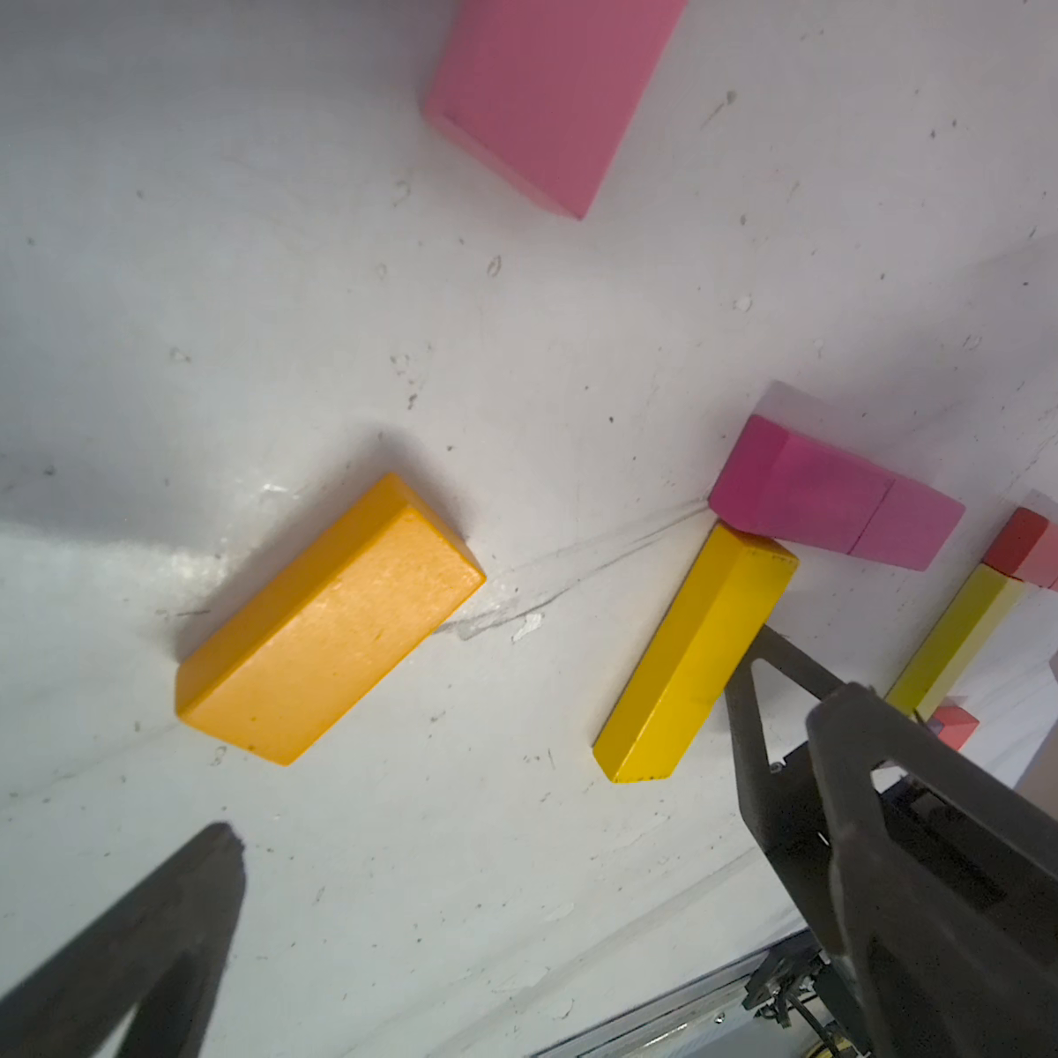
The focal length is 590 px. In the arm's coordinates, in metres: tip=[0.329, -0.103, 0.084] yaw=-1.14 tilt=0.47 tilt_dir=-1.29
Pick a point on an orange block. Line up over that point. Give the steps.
Orange block: at (331, 618)
Going straight down, the gripper lands at: (439, 642)
Offset right in the picture ≈ -0.022 m
Offset up in the picture ≈ 0.014 m
Picture right, in the arm's axes = (cos(yaw), sin(yaw)) = (cos(-1.14), sin(-1.14)) = (0.418, -0.909)
Picture up, in the arm's axes = (-sin(yaw), cos(yaw)) = (0.909, 0.418)
Move = offset right * picture right + offset up * picture up = -0.022 * (0.418, -0.909) + 0.014 * (0.909, 0.418) = (0.004, 0.026) m
New position = tip + move = (0.329, -0.103) + (0.004, 0.026) = (0.333, -0.077) m
Length of the move = sqrt(0.004^2 + 0.026^2) = 0.026 m
Lined up before moving (within 0.02 m)? 0.026 >= 0.02, so no
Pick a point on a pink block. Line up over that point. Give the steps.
Pink block: at (551, 91)
Going straight down, the gripper lands at: (439, 642)
Offset right in the picture ≈ 0.026 m
Offset up in the picture ≈ 0.099 m
Picture right, in the arm's axes = (cos(yaw), sin(yaw)) = (cos(-1.14), sin(-1.14)) = (0.418, -0.909)
Picture up, in the arm's axes = (-sin(yaw), cos(yaw)) = (0.909, 0.418)
Move = offset right * picture right + offset up * picture up = 0.026 * (0.418, -0.909) + 0.099 * (0.909, 0.418) = (0.101, 0.018) m
New position = tip + move = (0.329, -0.103) + (0.101, 0.018) = (0.430, -0.085) m
Length of the move = sqrt(0.101^2 + 0.018^2) = 0.103 m
Lined up before moving (within 0.02 m)? 0.103 >= 0.02, so no
